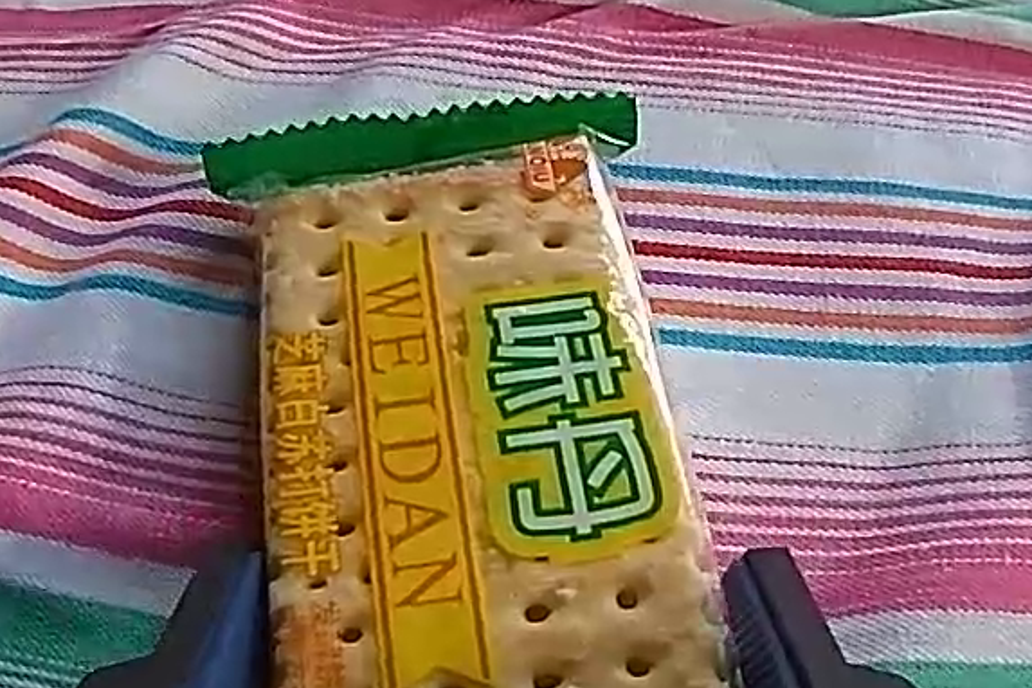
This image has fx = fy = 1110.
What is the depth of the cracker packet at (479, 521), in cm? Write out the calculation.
True size ≈ 4.6 cm
Endpoints: (266, 532), (700, 511)
Size in pixels = √((700 − 266)² + (532 − 511)²) = 435 px
Distance = focal length × true size ÷ size in pixels = 1110 × 4.6 ÷ 435 = 11.7 cm
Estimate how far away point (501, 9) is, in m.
0.191
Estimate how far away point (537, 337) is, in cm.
12.8
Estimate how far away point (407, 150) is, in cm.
14.9
